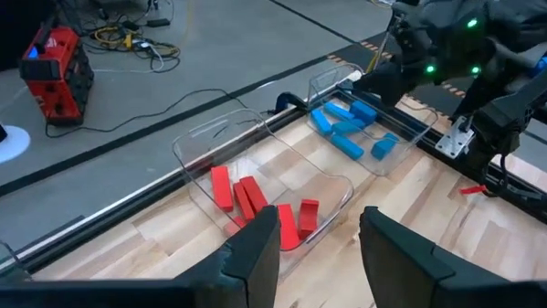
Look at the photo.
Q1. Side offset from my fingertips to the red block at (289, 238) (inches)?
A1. left 0.7 in

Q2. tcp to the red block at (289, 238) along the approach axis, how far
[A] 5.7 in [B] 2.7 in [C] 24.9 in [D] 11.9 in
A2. D

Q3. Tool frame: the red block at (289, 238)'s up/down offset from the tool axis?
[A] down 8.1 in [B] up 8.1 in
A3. A

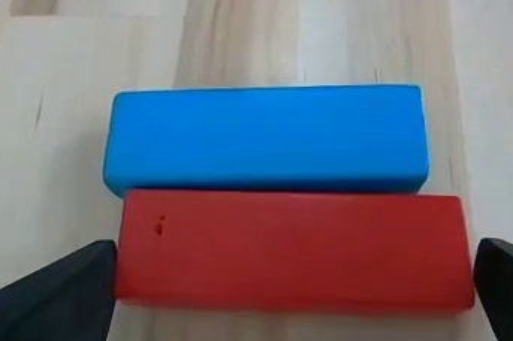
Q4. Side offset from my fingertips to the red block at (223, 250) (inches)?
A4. left 0.7 in

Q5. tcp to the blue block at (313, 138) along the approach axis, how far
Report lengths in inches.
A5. 0.5 in

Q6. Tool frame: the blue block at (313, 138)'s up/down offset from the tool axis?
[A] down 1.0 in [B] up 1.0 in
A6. B

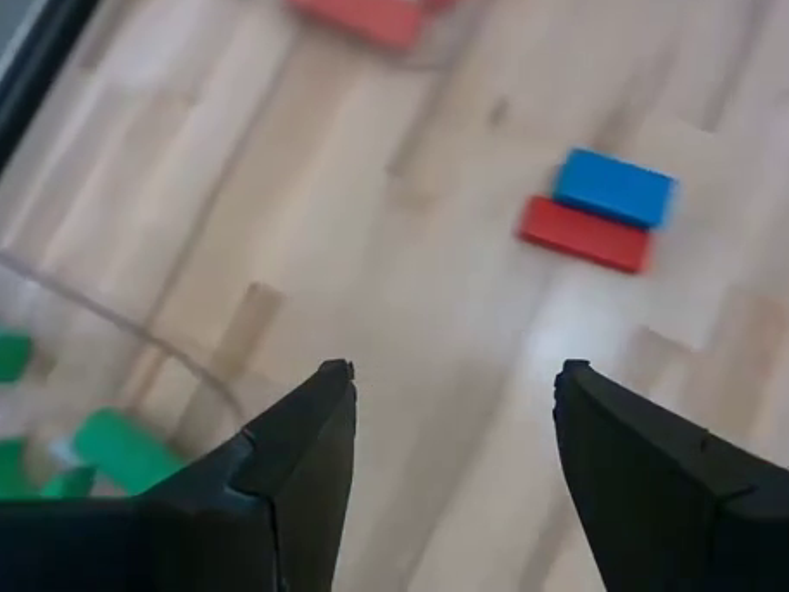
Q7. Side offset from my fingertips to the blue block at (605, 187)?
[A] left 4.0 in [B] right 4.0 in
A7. B

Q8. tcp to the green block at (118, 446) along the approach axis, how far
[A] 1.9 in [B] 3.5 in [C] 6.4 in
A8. C

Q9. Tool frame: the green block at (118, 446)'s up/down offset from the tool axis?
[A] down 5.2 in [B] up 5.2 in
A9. A

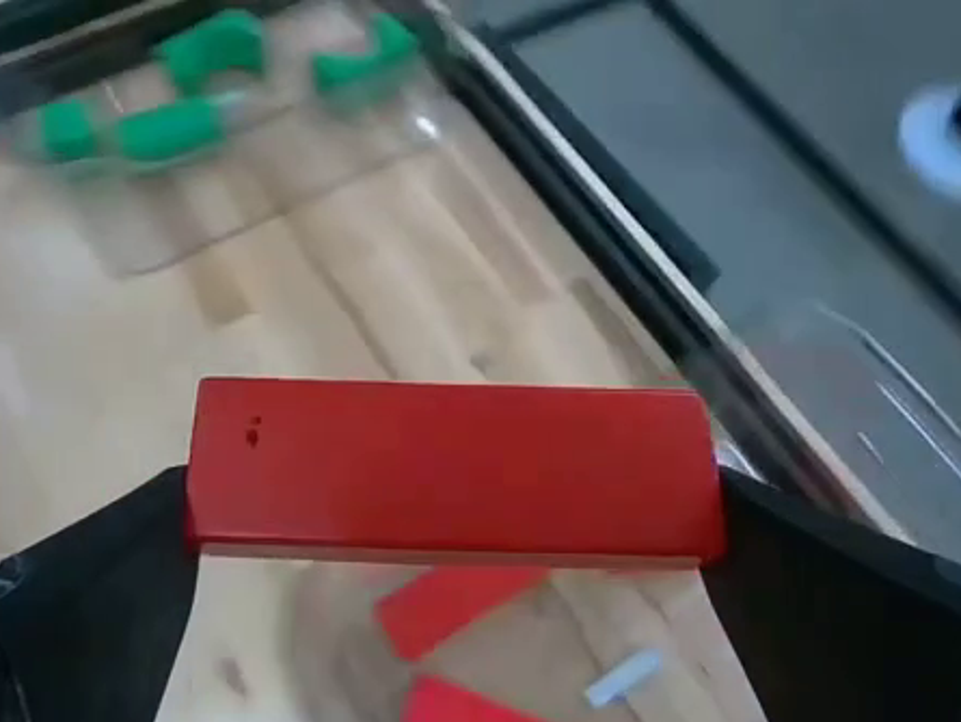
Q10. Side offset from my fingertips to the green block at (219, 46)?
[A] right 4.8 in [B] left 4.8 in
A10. B

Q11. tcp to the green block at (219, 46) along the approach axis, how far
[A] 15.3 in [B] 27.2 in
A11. A

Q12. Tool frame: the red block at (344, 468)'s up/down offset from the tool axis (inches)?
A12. up 0.4 in

